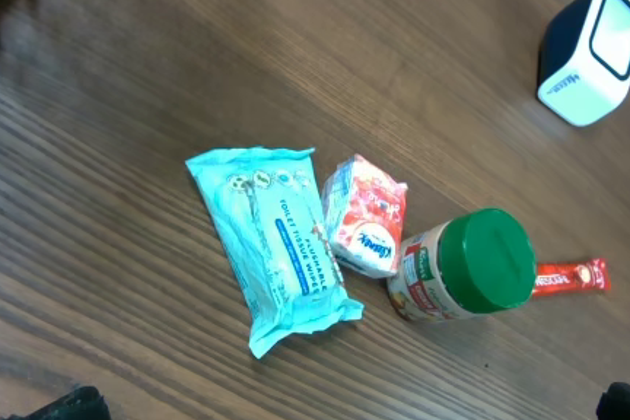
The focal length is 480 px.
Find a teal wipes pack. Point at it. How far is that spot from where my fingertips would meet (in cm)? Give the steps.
Where the fingertips would meet: at (350, 412), depth ≈ 9.5 cm
Teal wipes pack: at (255, 183), depth ≈ 28.4 cm
Ahead = object depth - fingertip depth = 28.4 - 9.5 = 18.9 cm
Right of the fingertips ≈ -5.9 cm
Down from the fingertips ≈ -7.1 cm
Distance = √(ahead² + right² + down²) = √(18.9² + (-5.9)² + (-7.1)²) = 21.0 cm
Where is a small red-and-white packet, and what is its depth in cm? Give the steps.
Pixel: (362, 194)
Opposite edges: (353, 268), (370, 163)
Apparent span = √((370 - 353)² + (268 - 163)²) = 106 px
Physical span ≈ 7.4 cm
Depth = focal length · physical span / apparent span = 480 · 7.4 / 106 = 33.5 cm
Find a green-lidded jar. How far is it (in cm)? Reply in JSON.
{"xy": [465, 263], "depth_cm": 28.3}
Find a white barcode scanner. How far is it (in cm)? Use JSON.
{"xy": [595, 32], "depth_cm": 48.5}
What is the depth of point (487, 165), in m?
0.450
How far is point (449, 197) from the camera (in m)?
0.411
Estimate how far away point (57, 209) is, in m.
0.251
